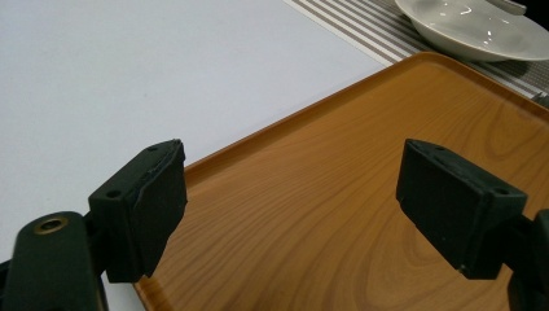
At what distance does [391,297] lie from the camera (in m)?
0.15

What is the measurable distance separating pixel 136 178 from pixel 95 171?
130mm

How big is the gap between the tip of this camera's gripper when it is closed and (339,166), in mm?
102

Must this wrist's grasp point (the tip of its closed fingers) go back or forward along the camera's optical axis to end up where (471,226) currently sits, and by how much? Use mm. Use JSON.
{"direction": "back", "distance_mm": 40}

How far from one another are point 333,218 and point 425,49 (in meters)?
0.31

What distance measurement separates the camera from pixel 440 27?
1.337 ft

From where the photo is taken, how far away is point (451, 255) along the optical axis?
80 millimetres

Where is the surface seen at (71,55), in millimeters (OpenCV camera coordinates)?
(-184, -91, 253)

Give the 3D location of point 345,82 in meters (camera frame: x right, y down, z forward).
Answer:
(0.072, -0.075, 0.287)

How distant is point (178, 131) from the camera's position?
0.691 ft

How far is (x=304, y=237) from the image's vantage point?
165mm

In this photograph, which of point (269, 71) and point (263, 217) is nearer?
point (263, 217)

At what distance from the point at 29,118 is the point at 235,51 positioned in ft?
0.61

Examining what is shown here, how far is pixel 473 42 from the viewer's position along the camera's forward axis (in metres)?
0.39

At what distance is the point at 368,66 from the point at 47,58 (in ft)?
1.03

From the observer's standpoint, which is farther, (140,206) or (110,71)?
(110,71)

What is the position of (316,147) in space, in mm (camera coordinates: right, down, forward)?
(32, -7, 215)

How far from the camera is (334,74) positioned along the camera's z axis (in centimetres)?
29.4

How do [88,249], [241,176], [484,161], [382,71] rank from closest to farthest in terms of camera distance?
1. [88,249]
2. [241,176]
3. [484,161]
4. [382,71]

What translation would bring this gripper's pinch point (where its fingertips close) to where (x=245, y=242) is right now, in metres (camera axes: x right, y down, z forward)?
(-0.026, 0.047, 0.046)

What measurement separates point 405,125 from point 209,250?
19.8cm

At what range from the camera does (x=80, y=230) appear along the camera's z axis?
0.06 metres

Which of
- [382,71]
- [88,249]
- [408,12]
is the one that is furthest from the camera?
[408,12]

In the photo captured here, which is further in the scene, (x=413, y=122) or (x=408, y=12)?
(x=408, y=12)

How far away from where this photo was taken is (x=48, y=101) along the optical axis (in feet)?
0.69

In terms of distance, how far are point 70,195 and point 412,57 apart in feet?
1.13

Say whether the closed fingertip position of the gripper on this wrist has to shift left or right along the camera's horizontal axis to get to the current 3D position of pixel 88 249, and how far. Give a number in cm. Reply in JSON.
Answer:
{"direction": "left", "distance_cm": 4.8}
